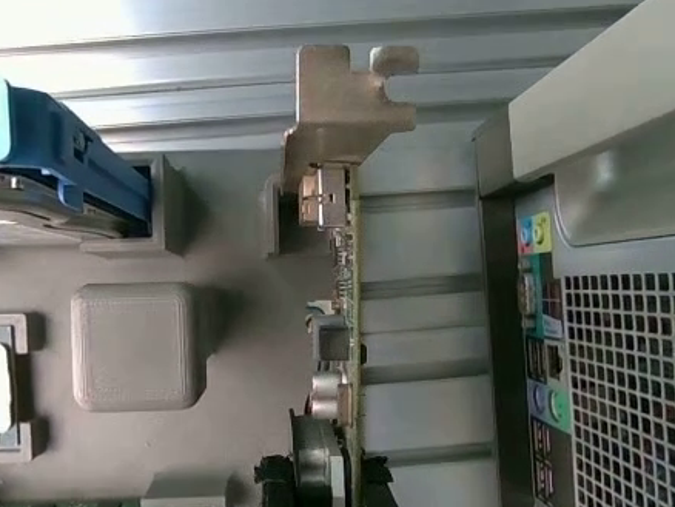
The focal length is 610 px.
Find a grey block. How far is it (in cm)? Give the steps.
Pixel: (141, 359)
Opposite edges: (73, 349), (207, 345)
Size in the image = √((207 - 73)² + (349 - 345)²) = 134 px
True size ≈ 3.0 cm
Distance from the camera = focal length × true size / size in the image = 610 × 3.0 / 134 = 13.7 cm
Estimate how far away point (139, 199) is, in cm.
22.6
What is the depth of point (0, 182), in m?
0.131
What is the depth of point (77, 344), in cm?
13.6
